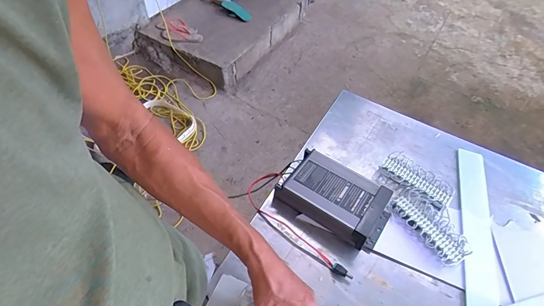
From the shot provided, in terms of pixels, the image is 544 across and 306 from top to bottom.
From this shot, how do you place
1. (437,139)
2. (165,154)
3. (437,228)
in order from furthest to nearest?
(437,139)
(437,228)
(165,154)

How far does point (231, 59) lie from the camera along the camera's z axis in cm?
178.4

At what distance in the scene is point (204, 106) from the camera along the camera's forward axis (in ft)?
5.912

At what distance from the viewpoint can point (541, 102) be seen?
218.1 centimetres

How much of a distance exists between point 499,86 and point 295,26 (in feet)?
4.647

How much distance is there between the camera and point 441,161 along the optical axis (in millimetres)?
684

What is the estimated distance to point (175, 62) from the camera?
1.856m

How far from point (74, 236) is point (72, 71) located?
0.421 ft

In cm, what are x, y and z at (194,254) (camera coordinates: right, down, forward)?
(-11.4, 14.9, 47.5)

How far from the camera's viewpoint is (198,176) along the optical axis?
1.326 feet

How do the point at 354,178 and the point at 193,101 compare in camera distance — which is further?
the point at 193,101

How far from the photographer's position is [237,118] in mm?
1755

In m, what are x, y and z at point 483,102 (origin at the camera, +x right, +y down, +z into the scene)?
(1.330, -0.318, 2.031)

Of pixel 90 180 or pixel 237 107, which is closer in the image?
pixel 90 180

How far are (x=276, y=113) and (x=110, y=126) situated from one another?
1474 mm

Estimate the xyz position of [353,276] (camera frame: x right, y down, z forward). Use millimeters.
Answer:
(129, 196, 512)

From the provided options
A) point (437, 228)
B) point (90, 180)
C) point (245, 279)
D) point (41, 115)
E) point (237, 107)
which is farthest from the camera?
point (237, 107)

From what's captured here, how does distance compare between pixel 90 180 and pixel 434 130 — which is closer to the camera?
pixel 90 180

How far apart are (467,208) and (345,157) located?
9.63 inches

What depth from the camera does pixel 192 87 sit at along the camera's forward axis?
184.0cm

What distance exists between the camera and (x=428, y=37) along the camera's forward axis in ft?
8.378

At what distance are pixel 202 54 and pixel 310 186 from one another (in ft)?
4.580

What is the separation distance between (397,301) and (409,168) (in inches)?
10.18
